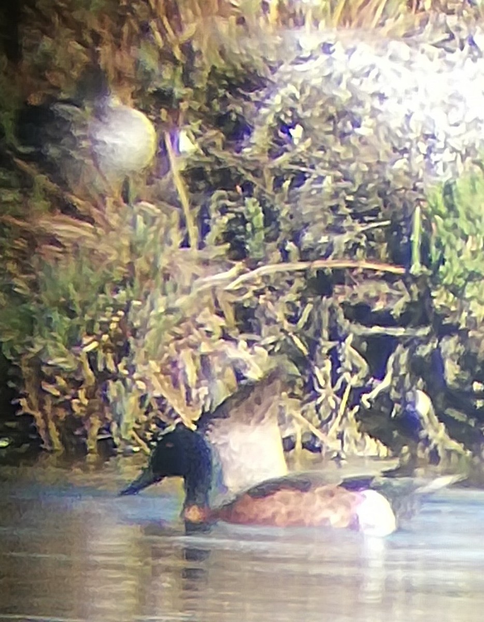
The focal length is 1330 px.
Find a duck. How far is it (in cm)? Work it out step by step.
Pixel: (273, 476)
Edges: (154, 448), (415, 508)
Apparent span = √((415 - 154)² + (508 - 448)²) = 268 px
Physical span ≈ 36.0 cm
Distance = focal length · physical span / apparent span = 1330 · 36.0 / 268 = 178.7 cm
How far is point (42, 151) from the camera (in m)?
1.85
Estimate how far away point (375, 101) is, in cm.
182.1
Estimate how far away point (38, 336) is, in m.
1.83
